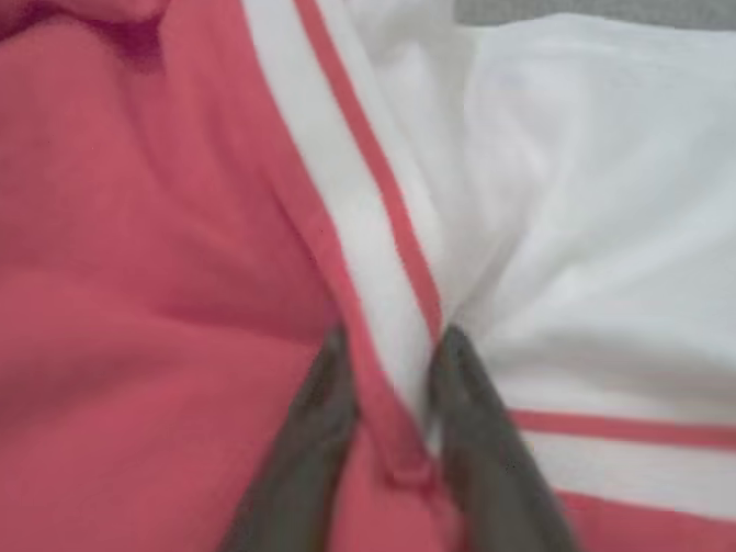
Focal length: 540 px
Compute the depth of the spot at pixel (706, 23) in camera coordinates. [mm] Reply in plain English.
=> The spot at pixel (706, 23) has a depth from the camera of 138 millimeters.
How far back from the lens is the spot at pixel (505, 0), in mm? Reply in plain English.
=> The distance from the camera to the spot at pixel (505, 0) comes out to 161 millimeters.
If you measured straight from the spot at pixel (658, 14) to the spot at pixel (706, 23) with a ruler, what would you get, in mm? Reply in plain English.
=> The estimated distance from the spot at pixel (706, 23) to the spot at pixel (658, 14) is 12 millimeters.
Could you work out the distance between the spot at pixel (505, 0) and the spot at pixel (573, 2), in mm? Reply in plain English.
=> The actual distance between the spot at pixel (505, 0) and the spot at pixel (573, 2) is close to 20 millimeters.
depth from camera for the spot at pixel (658, 14)
[mm] Reply in plain English.
=> In camera coordinates, the spot at pixel (658, 14) has a depth of 142 millimeters.
Is the spot at pixel (573, 2) more than 61 millimeters from where the picture was taken? Yes or no?
=> yes
